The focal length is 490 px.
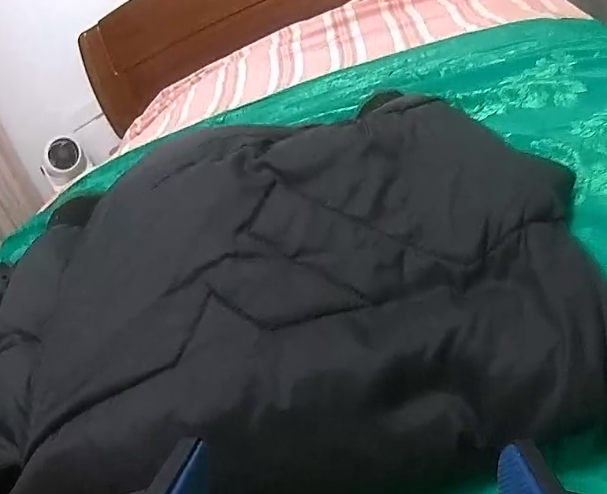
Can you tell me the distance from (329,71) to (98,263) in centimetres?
114.1

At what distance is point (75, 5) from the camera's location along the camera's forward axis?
1.871 metres

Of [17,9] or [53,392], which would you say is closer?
[53,392]

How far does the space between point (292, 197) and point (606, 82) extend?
1.119 ft

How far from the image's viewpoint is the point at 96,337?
16.6 cm

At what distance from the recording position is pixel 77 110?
212.4 cm

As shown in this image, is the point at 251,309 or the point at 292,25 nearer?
the point at 251,309

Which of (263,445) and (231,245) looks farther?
(231,245)

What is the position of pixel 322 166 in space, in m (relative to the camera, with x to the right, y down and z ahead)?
(0.007, -0.031, 0.185)

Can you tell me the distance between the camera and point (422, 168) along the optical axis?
7.03 inches

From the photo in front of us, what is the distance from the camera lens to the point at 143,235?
0.189 meters

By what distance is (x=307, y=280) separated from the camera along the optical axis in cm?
15.2

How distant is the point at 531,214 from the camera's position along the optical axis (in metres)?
0.155

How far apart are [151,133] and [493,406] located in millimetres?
1534

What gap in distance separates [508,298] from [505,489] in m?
0.060

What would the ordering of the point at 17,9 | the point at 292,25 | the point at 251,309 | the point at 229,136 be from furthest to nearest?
the point at 17,9
the point at 292,25
the point at 229,136
the point at 251,309

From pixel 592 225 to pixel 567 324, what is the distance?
0.395ft

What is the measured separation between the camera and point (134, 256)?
7.24 inches

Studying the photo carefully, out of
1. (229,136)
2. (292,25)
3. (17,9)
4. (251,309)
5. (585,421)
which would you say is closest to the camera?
(585,421)

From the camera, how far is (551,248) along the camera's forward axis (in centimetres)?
14.3

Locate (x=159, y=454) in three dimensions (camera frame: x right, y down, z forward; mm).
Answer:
(-45, 61, 132)

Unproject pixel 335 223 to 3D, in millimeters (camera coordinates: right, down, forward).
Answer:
(11, -8, 165)

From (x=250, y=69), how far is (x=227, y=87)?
0.345 feet
